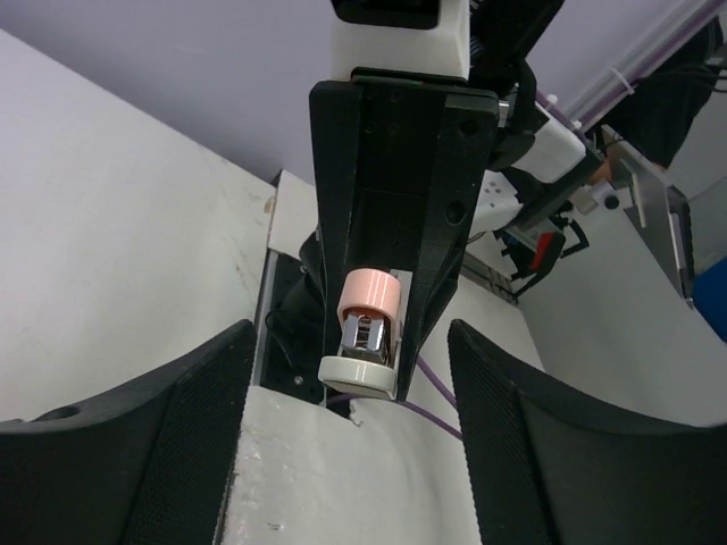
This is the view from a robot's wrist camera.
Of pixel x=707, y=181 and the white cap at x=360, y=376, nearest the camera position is the white cap at x=360, y=376.
